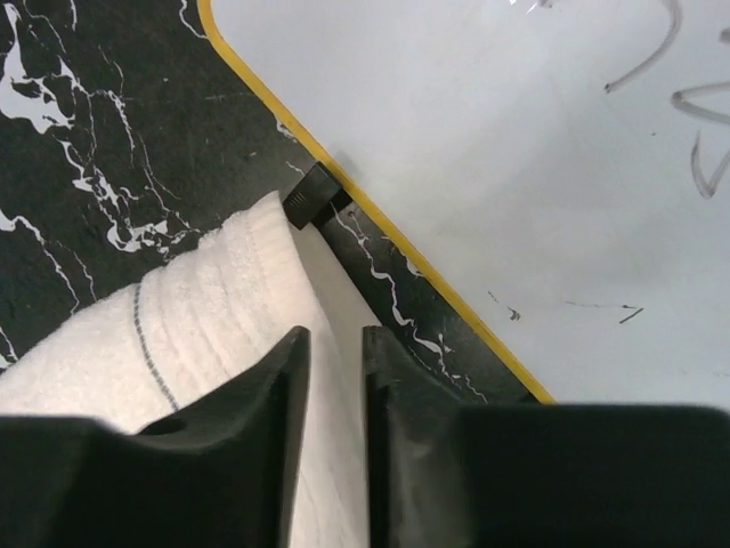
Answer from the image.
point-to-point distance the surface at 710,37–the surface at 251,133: 16.8 cm
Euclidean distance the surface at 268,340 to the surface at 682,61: 15.2 cm
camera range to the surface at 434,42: 14.7 cm
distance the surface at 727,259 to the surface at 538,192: 5.5 cm
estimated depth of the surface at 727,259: 13.9 cm
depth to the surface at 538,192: 15.7 cm
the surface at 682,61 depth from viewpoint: 11.7 cm
